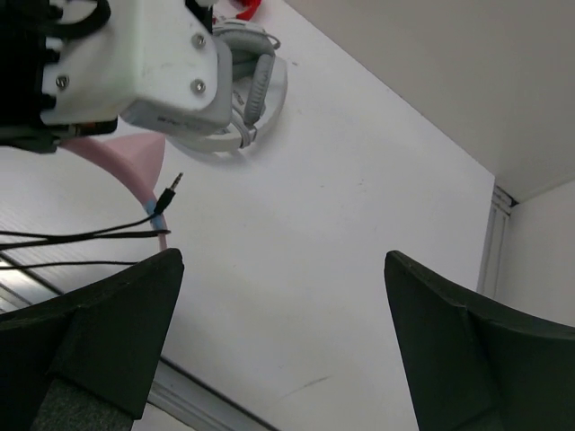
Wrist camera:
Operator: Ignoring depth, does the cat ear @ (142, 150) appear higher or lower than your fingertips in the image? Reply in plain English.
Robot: In the image, the cat ear @ (142, 150) appears higher than the fingertips.
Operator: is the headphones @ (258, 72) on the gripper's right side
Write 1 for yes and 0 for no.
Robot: 0
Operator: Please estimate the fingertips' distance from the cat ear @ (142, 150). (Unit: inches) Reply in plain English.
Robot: From the fingertips, the distance to the cat ear @ (142, 150) comes to 6.8 in.
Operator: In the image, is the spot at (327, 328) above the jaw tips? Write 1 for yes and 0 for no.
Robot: 0.
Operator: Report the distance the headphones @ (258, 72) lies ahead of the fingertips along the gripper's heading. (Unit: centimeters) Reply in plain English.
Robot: The fingertips would draw even with the headphones @ (258, 72) after a forward move of 40.2 cm.
